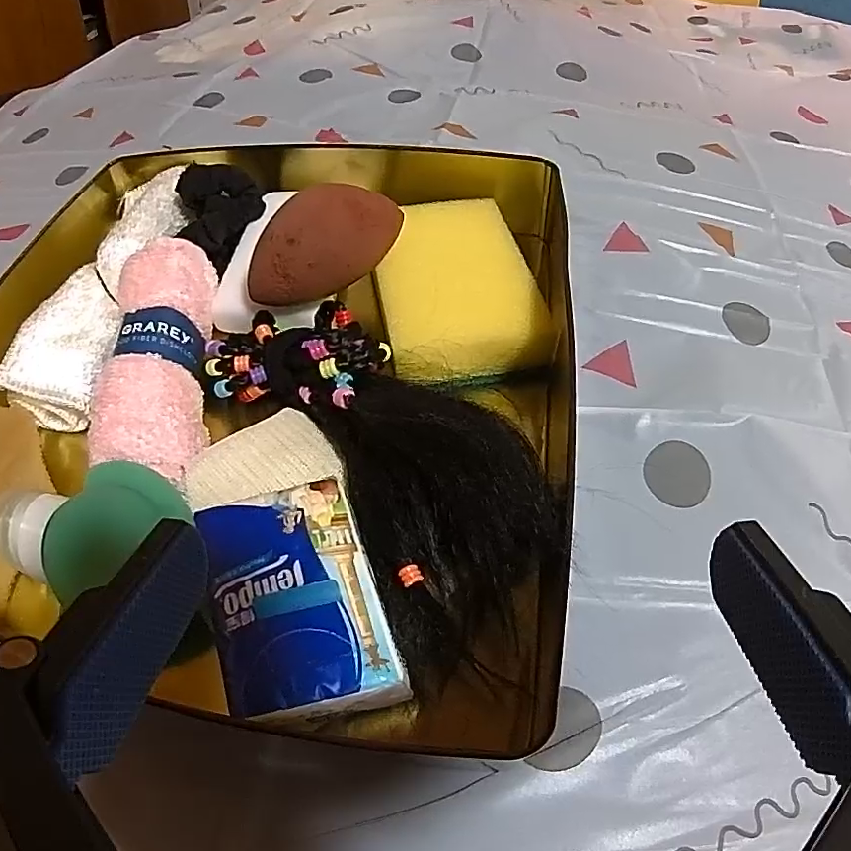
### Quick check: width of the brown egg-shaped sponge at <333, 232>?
0.045 m

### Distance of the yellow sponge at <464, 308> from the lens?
0.257 m

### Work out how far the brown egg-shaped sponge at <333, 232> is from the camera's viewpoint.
0.242 m

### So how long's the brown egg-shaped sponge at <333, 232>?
0.070 m

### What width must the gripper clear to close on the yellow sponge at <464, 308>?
0.069 m

